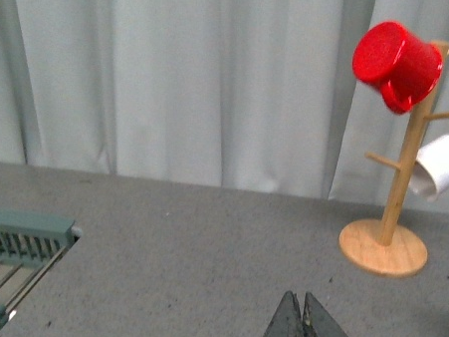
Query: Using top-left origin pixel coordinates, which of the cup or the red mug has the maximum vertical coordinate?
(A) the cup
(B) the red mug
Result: (A)
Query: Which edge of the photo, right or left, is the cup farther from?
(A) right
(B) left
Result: (B)
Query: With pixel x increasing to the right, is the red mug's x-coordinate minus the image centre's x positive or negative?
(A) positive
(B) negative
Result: (A)
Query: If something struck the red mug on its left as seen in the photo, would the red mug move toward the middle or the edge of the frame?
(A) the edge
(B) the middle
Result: (A)
